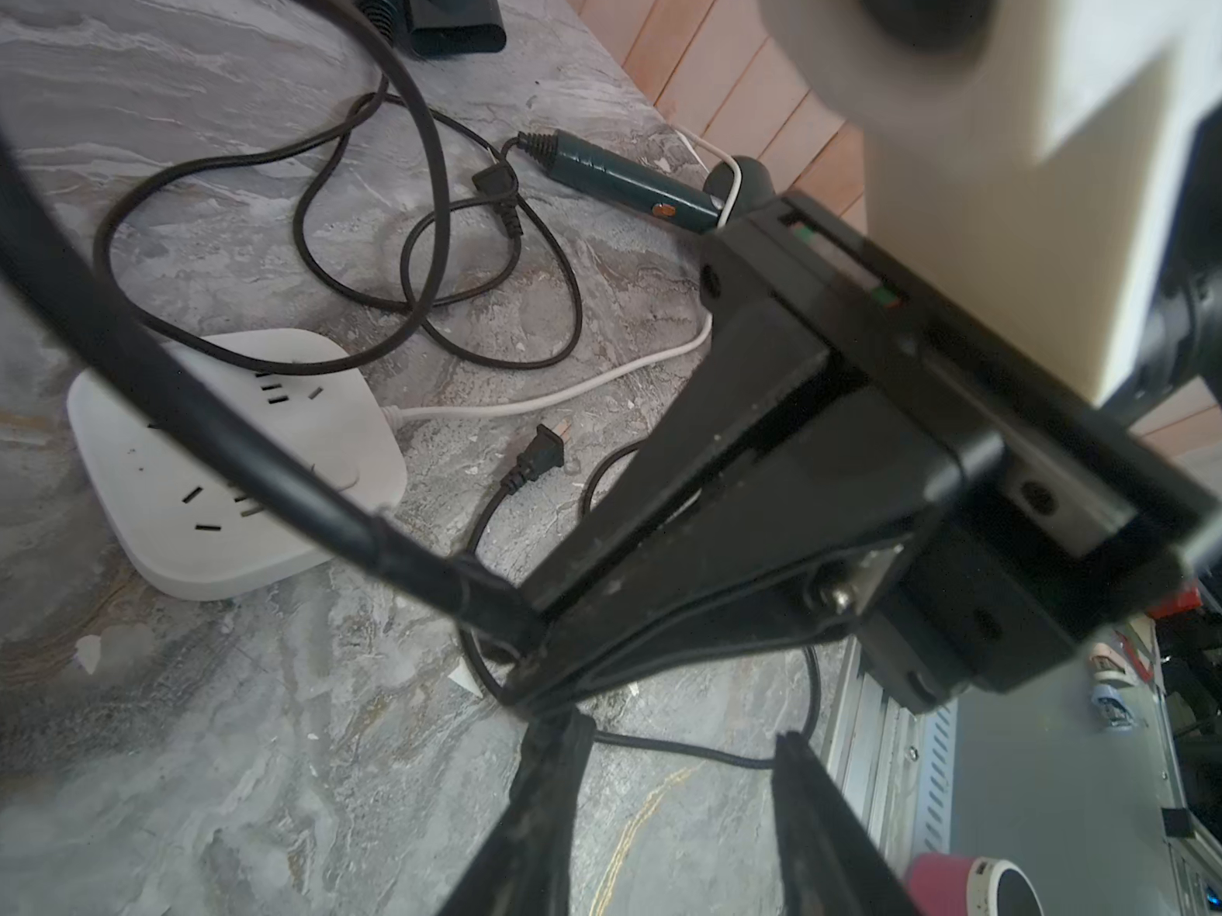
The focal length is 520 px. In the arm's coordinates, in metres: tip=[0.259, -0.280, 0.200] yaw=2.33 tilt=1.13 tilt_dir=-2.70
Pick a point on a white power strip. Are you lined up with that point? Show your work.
White power strip: pixel (205, 545)
Where the gripper would land if lowered straight down: (445, 791)
Offset right in the picture ≈ -0.108 m
Offset up in the picture ≈ 0.071 m
Picture right, in the arm's axes = (cos(yaw), sin(yaw)) = (cos(2.33), sin(2.33)) = (-0.688, 0.725)
Picture up, in the arm's axes = (-sin(yaw), cos(yaw)) = (-0.725, -0.688)
Move = offset right × picture right + offset up × picture up = -0.108 × (-0.688, 0.725) + 0.071 × (-0.725, -0.688) = (0.023, -0.127) m
Goal = tip + move = (0.259, -0.280) + (0.023, -0.127) = (0.282, -0.407) m
Distance to move = √(0.023² + (-0.127)²) = 0.129 m
Lined up (within 0.02 m)? 0.129 ≥ 0.02, so no
